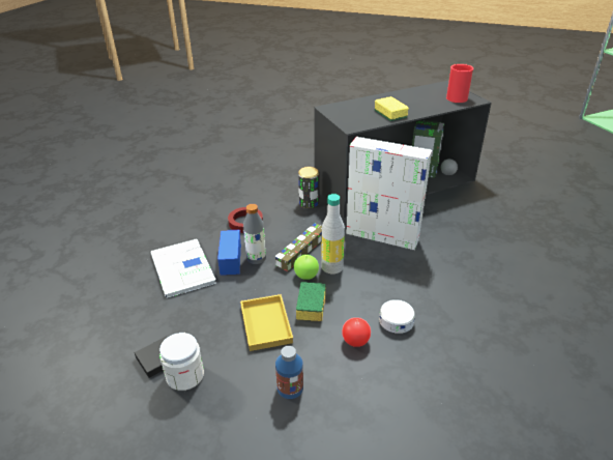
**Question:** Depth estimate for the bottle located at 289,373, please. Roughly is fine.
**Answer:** 1.0 metres

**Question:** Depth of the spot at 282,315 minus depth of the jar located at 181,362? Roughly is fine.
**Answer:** 0.2 metres

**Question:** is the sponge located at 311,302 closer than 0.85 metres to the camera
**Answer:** no

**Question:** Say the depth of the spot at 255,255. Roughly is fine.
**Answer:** 1.4 metres

